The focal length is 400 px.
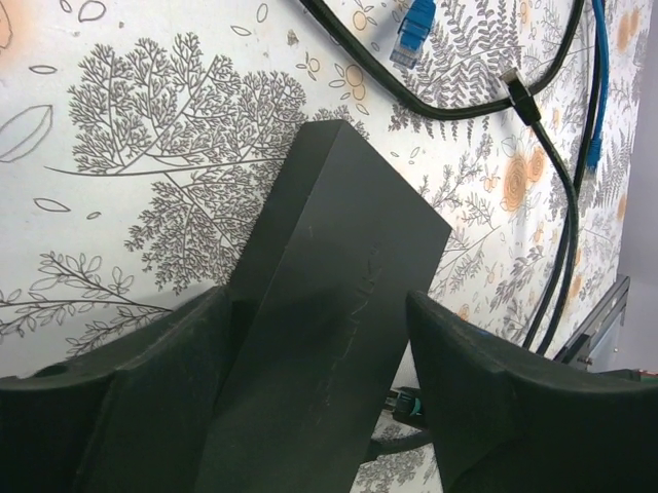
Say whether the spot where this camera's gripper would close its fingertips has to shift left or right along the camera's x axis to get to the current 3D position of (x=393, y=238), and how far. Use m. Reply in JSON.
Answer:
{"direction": "right", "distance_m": 0.034}

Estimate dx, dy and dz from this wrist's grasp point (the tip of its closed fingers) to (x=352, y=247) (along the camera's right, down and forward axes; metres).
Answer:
(0.014, -0.019, 0.014)

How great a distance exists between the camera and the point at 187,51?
134 mm

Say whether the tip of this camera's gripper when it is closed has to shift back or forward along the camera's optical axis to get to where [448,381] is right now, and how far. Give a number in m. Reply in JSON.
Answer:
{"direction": "back", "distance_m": 0.052}

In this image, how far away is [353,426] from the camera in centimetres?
18.6

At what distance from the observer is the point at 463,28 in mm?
236

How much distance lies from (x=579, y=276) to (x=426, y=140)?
37.3cm

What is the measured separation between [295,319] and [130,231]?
6.5cm

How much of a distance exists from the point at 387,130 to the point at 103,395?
18.0cm

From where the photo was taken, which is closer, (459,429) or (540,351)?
(459,429)

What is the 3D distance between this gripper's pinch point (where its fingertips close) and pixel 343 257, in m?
0.02

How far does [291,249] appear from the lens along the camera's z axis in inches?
5.69

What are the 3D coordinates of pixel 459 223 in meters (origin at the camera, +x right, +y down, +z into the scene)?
(0.093, -0.018, 0.271)

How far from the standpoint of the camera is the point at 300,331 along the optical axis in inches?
6.05

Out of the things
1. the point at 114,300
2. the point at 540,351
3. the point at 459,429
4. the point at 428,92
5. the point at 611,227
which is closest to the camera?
the point at 459,429

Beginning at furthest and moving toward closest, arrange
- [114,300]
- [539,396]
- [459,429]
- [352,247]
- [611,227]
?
[611,227] → [352,247] → [114,300] → [459,429] → [539,396]

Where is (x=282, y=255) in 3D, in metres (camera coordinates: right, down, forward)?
(-0.014, 0.002, 0.143)

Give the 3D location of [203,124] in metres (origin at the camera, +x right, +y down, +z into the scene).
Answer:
(-0.042, -0.044, 0.142)

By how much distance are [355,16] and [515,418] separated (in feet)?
0.58

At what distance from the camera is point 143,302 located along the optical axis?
139 mm

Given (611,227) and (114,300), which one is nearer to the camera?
(114,300)

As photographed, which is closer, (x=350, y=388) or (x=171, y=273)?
(x=171, y=273)

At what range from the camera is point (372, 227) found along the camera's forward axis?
0.557 feet

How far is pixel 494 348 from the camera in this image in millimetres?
89

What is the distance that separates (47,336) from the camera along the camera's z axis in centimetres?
12.1

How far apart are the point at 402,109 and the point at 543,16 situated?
185 mm

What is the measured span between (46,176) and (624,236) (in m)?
0.75
